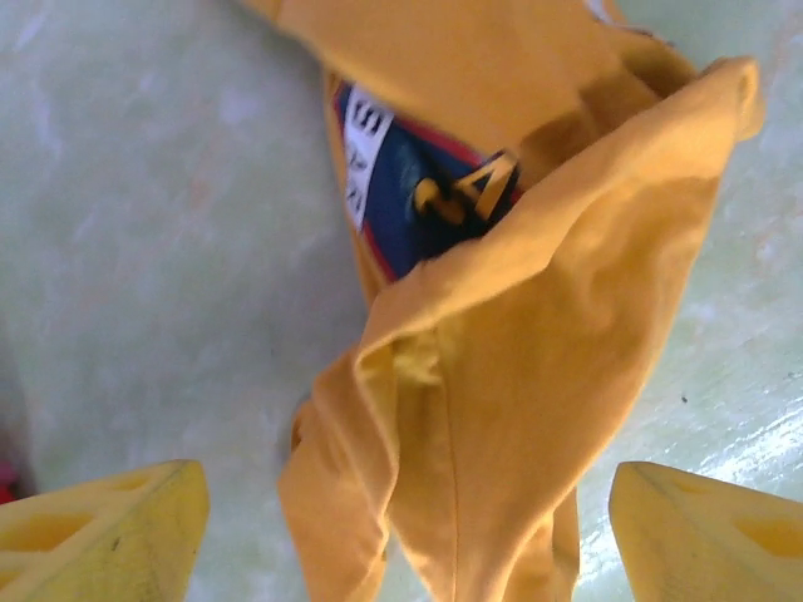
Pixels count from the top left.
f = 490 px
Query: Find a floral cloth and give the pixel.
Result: no floral cloth in view
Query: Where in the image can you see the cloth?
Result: 502,415
